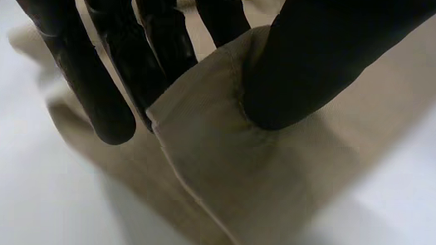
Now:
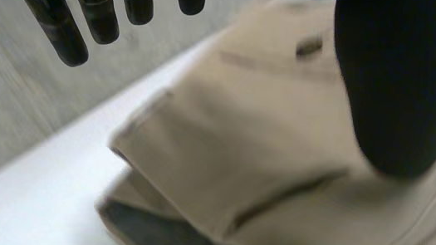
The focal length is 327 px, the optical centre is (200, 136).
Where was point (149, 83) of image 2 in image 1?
out of view
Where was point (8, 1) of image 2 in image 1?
out of view
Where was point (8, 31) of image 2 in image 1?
out of view
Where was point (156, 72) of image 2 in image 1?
out of view
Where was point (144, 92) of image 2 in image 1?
out of view
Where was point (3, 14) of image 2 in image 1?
out of view
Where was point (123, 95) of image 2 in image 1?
out of view
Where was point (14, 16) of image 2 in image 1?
out of view
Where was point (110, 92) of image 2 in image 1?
out of view
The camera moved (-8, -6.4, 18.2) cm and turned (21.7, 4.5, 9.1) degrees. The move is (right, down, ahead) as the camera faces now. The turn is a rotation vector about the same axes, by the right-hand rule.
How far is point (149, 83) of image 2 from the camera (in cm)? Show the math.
Same point in image 1: out of view, so can't triangulate
Depth by eye ≈ 56.6 cm
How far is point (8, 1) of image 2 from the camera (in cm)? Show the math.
Same point in image 1: out of view, so can't triangulate
Depth by eye ≈ 47.5 cm
